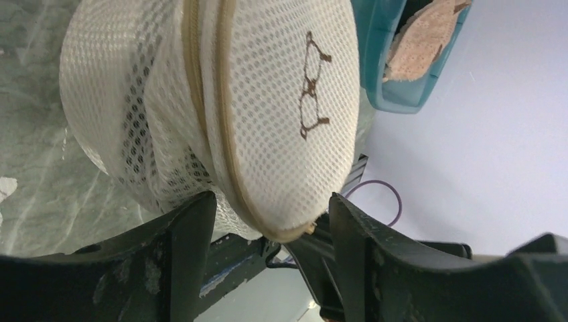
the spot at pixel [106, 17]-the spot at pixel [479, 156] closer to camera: the spot at pixel [106, 17]
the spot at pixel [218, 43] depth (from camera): 101 mm
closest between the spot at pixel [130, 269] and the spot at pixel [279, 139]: the spot at pixel [130, 269]
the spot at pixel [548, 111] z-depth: 490 mm
